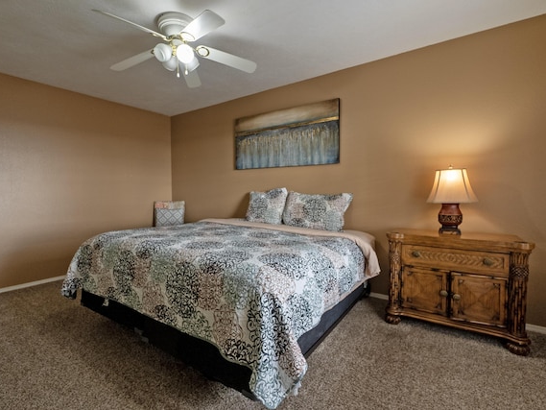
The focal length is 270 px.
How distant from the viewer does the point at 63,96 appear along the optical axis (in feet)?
11.2

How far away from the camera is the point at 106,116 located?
12.7 feet

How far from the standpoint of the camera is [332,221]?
8.98 ft

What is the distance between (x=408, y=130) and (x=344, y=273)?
165 cm

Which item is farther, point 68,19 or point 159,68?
point 159,68

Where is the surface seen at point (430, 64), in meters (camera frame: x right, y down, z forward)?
(1.48, -1.32, 2.60)

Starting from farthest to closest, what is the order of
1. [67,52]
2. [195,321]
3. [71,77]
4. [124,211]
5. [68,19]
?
[124,211] → [71,77] → [67,52] → [68,19] → [195,321]

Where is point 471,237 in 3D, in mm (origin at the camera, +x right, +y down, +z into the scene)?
(1526, 252, 2132)

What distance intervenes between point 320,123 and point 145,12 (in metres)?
2.00

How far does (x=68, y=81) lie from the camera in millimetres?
3179

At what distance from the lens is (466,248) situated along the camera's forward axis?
2.07 m

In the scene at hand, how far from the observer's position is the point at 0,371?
5.31 feet

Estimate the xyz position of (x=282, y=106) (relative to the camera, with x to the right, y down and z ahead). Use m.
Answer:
(0.12, -1.28, 3.50)

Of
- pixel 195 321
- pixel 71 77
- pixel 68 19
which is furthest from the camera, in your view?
pixel 71 77

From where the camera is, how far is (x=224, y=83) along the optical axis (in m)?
3.36

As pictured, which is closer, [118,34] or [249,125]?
[118,34]

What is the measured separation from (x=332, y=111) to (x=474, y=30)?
1348mm

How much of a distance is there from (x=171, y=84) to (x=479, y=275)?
372cm

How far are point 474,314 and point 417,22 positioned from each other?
91.6 inches

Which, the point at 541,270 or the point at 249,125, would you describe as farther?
the point at 249,125

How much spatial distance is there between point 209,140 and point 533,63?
12.2ft

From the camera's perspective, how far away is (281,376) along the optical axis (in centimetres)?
124

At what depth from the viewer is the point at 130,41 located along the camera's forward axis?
7.82 ft
